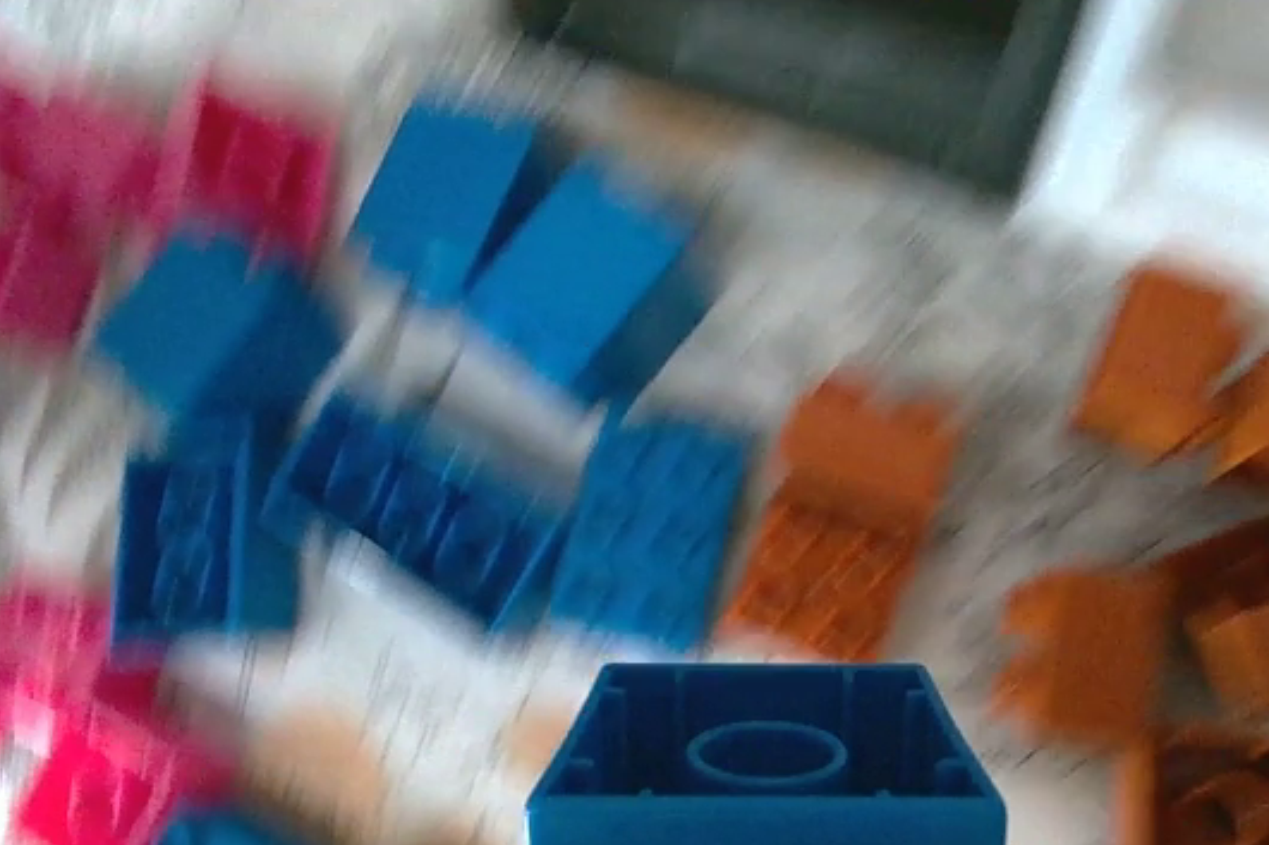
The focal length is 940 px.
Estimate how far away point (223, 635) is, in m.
0.208
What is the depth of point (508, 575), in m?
0.198
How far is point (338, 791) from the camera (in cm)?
21.7
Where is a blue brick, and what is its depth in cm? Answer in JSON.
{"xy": [767, 843], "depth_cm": 5.9}
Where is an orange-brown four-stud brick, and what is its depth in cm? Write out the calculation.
Position in the image: (1081, 683)
Edge pixels: (1072, 745), (1091, 569)
Apparent size = sqrt((1091 - 1072)**2 + (745 - 569)**2) = 177 px
True size ~ 3.1 cm
Depth = focal length * true size / apparent size = 940 * 3.1 / 177 = 16.5 cm
